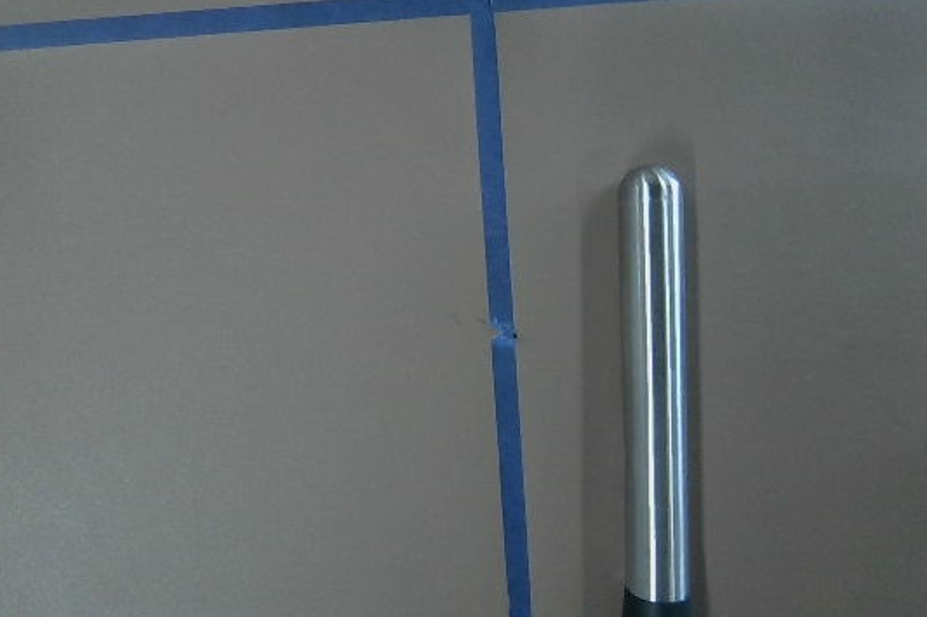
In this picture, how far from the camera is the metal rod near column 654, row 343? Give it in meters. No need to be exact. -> Estimated at 0.32 meters.
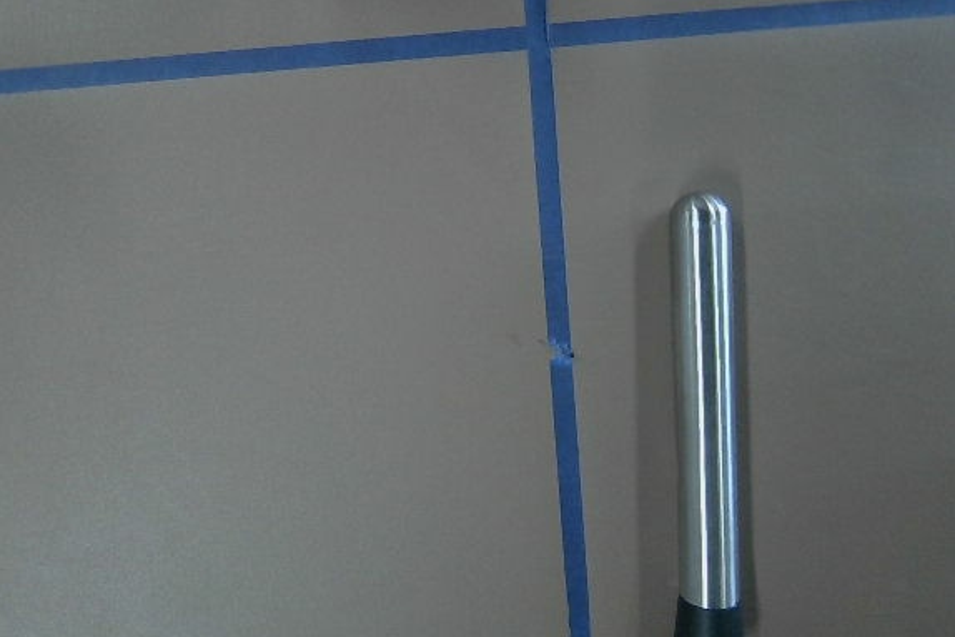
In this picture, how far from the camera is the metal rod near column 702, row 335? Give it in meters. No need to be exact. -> Estimated at 0.32 meters.
